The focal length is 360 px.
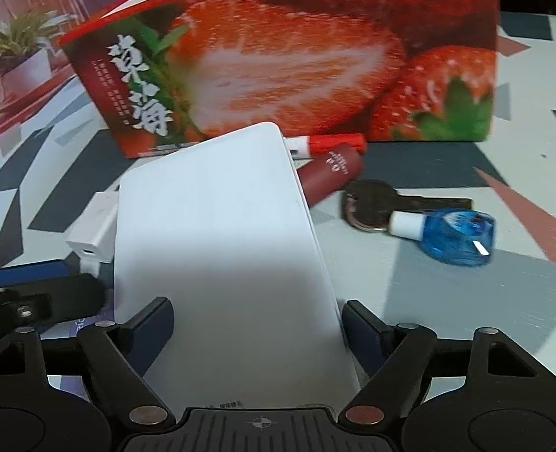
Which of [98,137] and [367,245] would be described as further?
[98,137]

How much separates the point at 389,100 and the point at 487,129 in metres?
0.071

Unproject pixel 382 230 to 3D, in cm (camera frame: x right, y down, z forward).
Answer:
(5.6, 0.2, 19.3)

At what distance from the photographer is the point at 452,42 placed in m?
0.173

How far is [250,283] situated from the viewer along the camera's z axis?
0.142m

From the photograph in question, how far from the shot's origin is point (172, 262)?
15.4 cm

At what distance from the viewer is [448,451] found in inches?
1.78

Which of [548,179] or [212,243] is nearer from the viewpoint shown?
[212,243]

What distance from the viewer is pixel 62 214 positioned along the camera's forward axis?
28.5 centimetres

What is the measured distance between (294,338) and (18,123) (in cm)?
100.8

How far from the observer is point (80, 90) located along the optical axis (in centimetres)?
50.8

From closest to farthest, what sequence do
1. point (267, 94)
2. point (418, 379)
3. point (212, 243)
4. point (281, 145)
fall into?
point (418, 379) < point (212, 243) < point (281, 145) < point (267, 94)

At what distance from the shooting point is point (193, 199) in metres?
0.167

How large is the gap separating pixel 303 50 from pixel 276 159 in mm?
80

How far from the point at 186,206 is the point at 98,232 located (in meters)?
0.092

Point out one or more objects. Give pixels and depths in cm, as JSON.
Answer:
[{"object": "blue bottle", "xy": [454, 233], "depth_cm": 16.5}, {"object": "red tube", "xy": [331, 168], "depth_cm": 20.8}, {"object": "key", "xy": [366, 201], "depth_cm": 20.4}, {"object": "white slab", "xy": [221, 251], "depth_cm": 15.1}]

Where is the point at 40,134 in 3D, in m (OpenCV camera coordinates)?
(-0.339, -0.131, 0.438)

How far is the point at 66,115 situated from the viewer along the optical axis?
450mm
